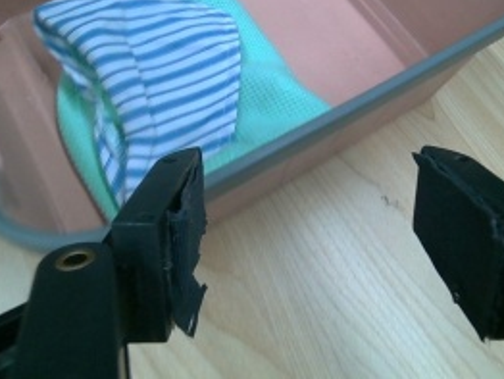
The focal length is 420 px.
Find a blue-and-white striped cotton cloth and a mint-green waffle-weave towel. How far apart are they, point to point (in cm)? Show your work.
Blue-and-white striped cotton cloth: at (143, 47), depth ~ 22.6 cm
Mint-green waffle-weave towel: at (279, 104), depth ~ 22.5 cm
Gap across the image ~ 8.0 cm
Depth gap = 22.6 - 22.5 = 0.1 cm
Total distance = sqrt(gap across the image**2 + depth gap**2) = sqrt(8.0**2 + 0.1**2) = 8.0 cm
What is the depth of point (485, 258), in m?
0.072
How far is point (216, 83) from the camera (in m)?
0.223
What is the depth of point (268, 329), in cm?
20.4
